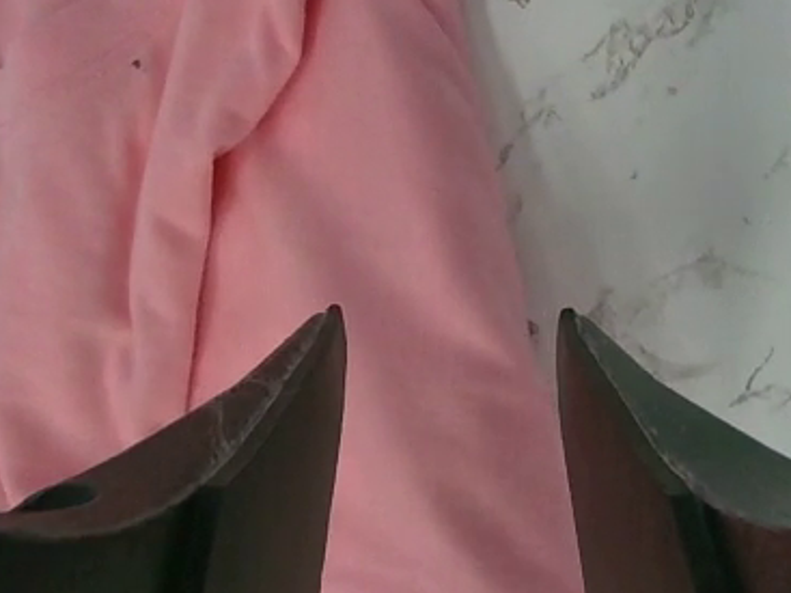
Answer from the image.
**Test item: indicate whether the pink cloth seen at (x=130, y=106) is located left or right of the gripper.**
left

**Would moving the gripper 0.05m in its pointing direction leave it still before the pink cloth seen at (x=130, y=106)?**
yes

